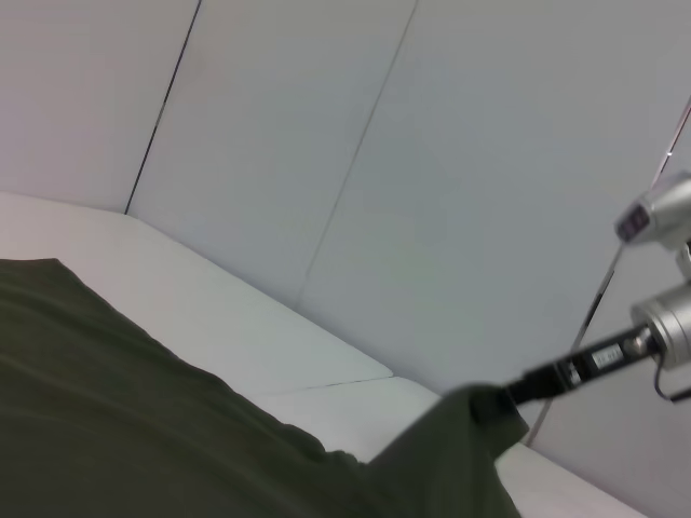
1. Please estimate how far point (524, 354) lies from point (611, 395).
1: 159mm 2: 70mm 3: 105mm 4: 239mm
3
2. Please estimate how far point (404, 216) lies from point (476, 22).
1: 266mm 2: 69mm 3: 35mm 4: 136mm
1
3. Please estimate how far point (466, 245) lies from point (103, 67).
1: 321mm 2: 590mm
2
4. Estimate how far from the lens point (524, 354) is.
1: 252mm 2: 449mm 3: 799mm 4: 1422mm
3
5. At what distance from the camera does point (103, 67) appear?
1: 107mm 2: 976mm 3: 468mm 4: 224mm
2
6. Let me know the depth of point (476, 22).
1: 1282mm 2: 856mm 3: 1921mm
2
